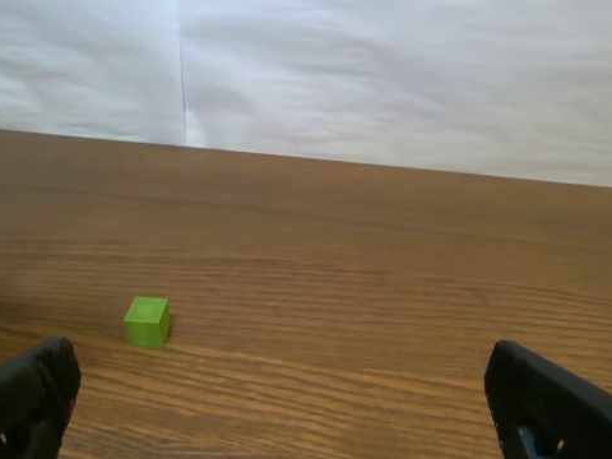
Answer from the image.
1. Report fingertip-to-small green plastic cube range.
a. 23.4 centimeters b. 45.6 centimeters c. 88.9 centimeters d. 173.3 centimeters
a. 23.4 centimeters
